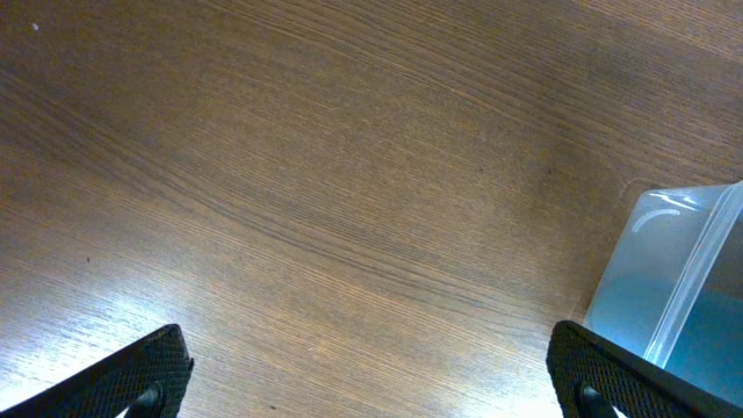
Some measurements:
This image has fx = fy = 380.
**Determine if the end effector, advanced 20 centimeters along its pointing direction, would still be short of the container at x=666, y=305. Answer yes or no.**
No.

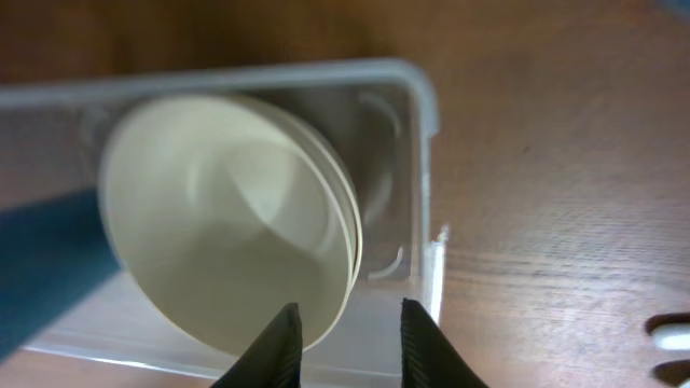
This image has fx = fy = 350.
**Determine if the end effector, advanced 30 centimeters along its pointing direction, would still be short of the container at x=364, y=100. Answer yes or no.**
No.

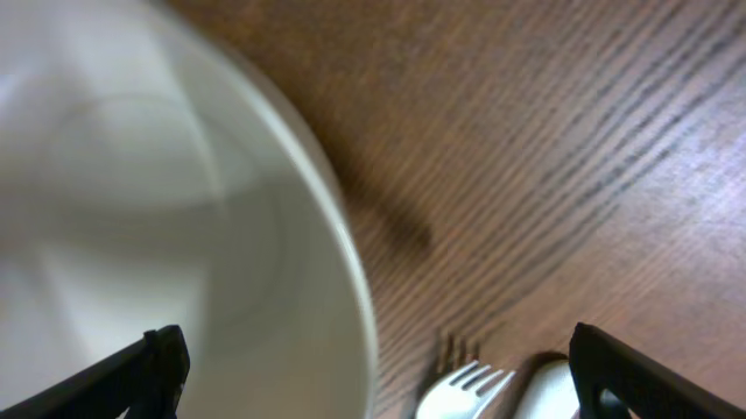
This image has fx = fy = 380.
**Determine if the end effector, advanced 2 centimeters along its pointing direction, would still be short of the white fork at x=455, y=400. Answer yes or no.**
Yes.

